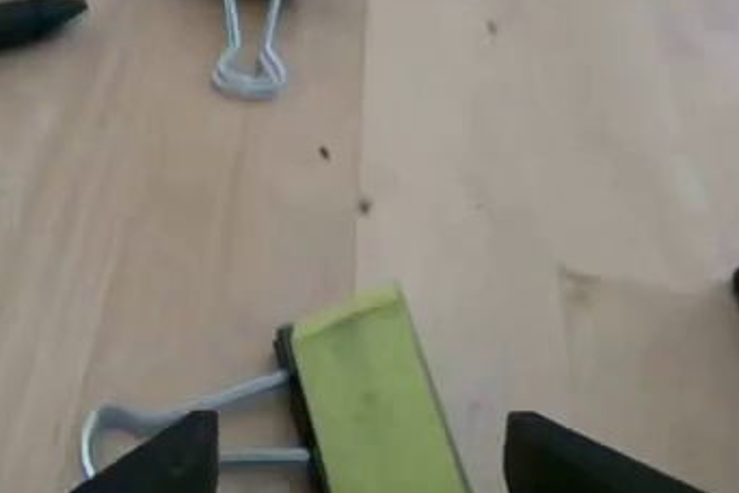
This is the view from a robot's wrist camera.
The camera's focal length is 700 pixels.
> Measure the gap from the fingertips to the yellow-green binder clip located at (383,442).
0.005 meters, roughly.
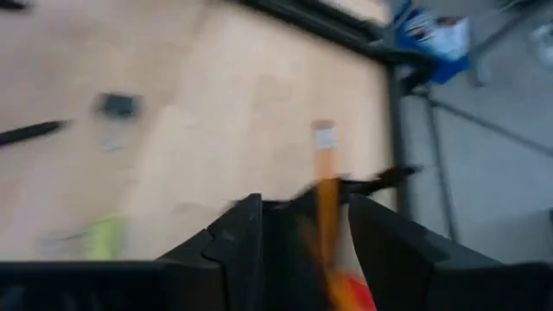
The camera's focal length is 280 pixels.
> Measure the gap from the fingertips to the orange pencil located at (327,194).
0.115 meters, roughly.
